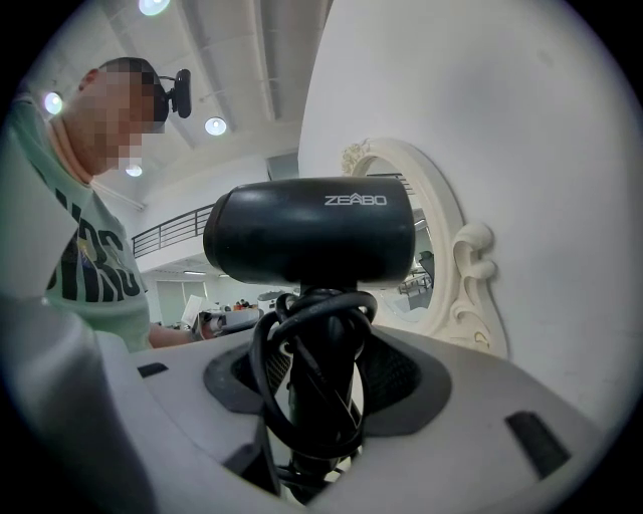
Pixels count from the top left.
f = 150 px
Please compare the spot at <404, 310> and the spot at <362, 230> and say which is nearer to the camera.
the spot at <362, 230>

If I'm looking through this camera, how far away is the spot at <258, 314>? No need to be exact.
25 cm

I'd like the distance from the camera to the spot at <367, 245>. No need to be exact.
9 cm

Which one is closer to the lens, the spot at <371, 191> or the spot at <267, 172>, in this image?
the spot at <371, 191>

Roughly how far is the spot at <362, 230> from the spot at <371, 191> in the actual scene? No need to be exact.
3 cm

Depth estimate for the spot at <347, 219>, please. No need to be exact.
9 cm

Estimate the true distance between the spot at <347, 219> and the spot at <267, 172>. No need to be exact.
491 cm

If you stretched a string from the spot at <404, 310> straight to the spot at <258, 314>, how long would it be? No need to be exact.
48 cm

